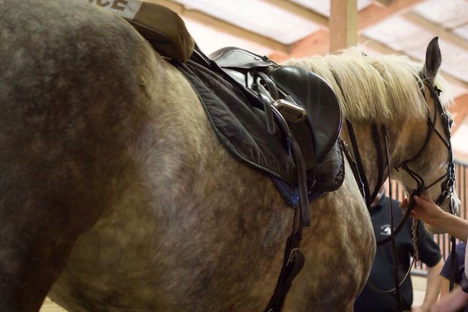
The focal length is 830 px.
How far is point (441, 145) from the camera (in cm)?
350.8
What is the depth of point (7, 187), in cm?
189.7
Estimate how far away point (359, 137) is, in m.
3.18
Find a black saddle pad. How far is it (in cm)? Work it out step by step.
Position in the image: (238, 122)
Endpoints: (176, 62), (294, 185)
Size in pixels = √((294 − 176)² + (185 − 62)²) = 170 px
Actual size ≈ 49.6 cm
Depth = focal length × actual size / size in pixels = 830 × 49.6 / 170 = 242.2 cm
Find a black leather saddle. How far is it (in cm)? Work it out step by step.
Position in the image: (294, 92)
Endpoints: (227, 47), (337, 137)
Size in pixels = √((337 − 227)² + (137 − 47)²) = 142 px
Actual size ≈ 46.4 cm
Depth = focal length × actual size / size in pixels = 830 × 46.4 / 142 = 271.2 cm
